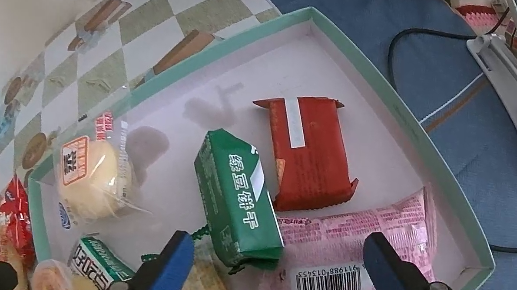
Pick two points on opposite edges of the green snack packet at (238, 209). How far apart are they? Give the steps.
Physical size ≈ 7.2 cm
Opposite edges: (217, 130), (253, 265)
Size in the image = √((253 − 217)² + (265 − 130)²) = 140 px
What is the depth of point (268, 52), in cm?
20.4
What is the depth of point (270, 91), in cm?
19.3
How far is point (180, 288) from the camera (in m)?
0.090
